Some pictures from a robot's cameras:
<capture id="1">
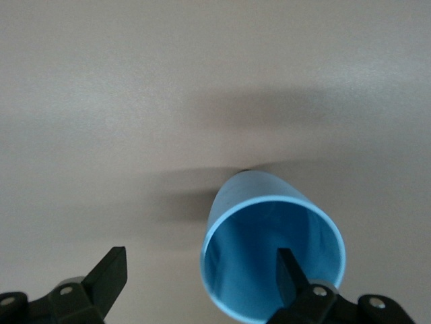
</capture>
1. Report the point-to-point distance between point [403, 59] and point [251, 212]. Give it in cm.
The direct distance between point [403, 59] and point [251, 212] works out to 17.8 cm.
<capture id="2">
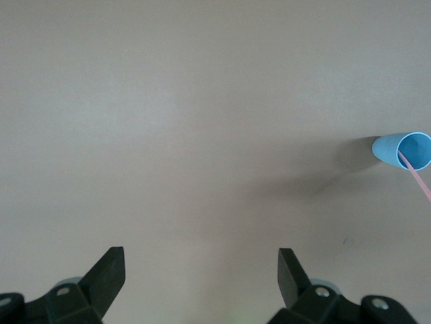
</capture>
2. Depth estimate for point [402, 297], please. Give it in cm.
Along the camera's viewing axis, point [402, 297] is 67.6 cm out.
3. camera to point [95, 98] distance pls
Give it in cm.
Point [95, 98] lies at roughly 59.8 cm from the camera.
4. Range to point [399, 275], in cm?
Looking through the camera, point [399, 275] is about 66.7 cm away.
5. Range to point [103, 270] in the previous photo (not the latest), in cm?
The camera is separated from point [103, 270] in the previous photo (not the latest) by 12.2 cm.
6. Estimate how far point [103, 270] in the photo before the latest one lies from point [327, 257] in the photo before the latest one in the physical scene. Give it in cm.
Straight-line distance, point [327, 257] in the photo before the latest one to point [103, 270] in the photo before the latest one: 12.5 cm.
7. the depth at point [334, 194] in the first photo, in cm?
Point [334, 194] in the first photo is at a depth of 23.6 cm.
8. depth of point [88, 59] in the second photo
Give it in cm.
Seen from the camera, point [88, 59] in the second photo lies at a depth of 58.5 cm.
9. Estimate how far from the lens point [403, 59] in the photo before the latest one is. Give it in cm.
The camera sees point [403, 59] in the photo before the latest one at a depth of 21.1 cm.
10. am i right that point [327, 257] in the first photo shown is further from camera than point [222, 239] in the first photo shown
No.
